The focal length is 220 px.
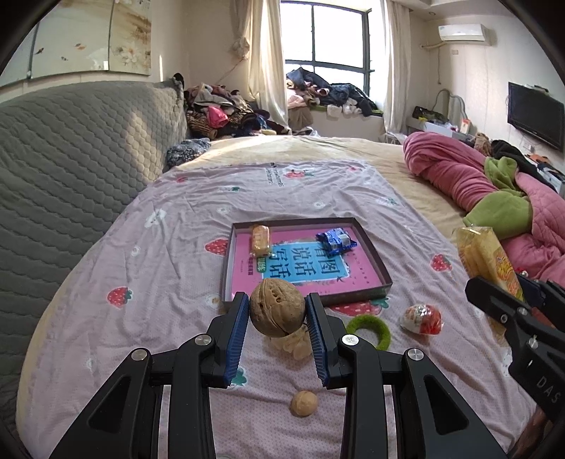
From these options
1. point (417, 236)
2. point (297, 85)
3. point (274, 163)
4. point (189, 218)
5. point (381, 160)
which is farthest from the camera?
point (297, 85)

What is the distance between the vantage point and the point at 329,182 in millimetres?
760

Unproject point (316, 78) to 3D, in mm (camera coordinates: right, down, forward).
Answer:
(541, -2333, 2440)

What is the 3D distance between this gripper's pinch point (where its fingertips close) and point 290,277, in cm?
28.7

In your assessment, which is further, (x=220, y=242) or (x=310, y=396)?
(x=220, y=242)

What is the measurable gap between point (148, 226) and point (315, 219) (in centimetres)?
46.6

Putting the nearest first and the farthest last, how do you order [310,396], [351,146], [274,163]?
[310,396]
[274,163]
[351,146]

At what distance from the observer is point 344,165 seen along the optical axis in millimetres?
914

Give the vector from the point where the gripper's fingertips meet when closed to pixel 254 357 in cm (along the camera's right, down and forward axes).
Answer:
(-3.6, 13.3, 15.6)

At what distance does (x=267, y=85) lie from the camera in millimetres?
2006

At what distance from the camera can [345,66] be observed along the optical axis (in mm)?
2501

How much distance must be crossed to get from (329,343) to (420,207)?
0.760 meters

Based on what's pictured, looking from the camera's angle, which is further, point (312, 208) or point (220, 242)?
point (312, 208)

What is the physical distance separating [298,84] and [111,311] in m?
3.014

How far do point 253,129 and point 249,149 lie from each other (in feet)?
2.339

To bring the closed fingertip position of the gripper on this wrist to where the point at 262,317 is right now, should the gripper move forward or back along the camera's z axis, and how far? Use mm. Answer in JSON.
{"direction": "back", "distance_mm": 19}

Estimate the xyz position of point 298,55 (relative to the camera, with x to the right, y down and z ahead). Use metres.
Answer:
(0.303, -2.838, 2.416)

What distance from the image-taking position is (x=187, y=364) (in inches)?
2.51

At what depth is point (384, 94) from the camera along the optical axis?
2233mm

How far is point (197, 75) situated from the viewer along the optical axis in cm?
192.5

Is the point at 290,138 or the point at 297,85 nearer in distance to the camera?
the point at 290,138

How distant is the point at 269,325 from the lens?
111 mm

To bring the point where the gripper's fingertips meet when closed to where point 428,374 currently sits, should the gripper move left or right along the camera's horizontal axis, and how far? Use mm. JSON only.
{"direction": "right", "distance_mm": 53}

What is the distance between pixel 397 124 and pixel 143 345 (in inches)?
131.69

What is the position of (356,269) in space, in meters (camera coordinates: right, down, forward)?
(0.159, 0.056, 0.427)

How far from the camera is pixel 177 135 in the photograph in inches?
49.28

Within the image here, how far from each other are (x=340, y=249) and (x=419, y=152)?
2.399 ft
